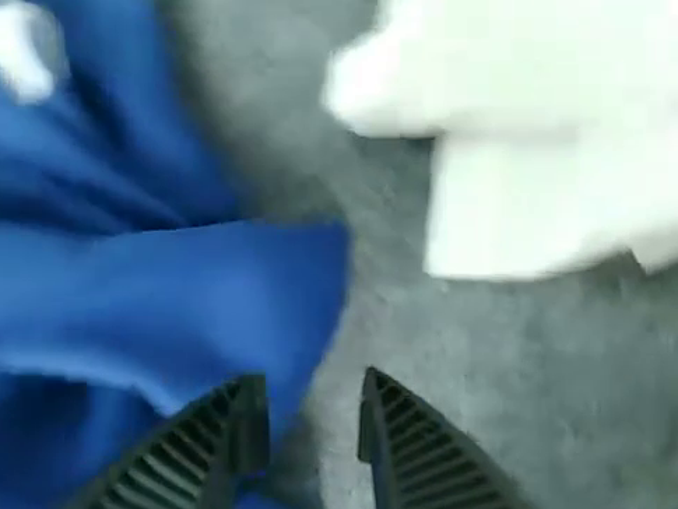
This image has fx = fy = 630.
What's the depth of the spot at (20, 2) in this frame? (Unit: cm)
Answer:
Its depth is about 14.1 centimeters.
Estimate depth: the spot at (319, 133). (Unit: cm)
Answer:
That's 18.8 centimeters.
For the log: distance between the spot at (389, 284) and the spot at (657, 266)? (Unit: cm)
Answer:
It comes to 7.5 centimeters.
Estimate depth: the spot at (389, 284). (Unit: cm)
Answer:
Roughly 19.0 centimeters.
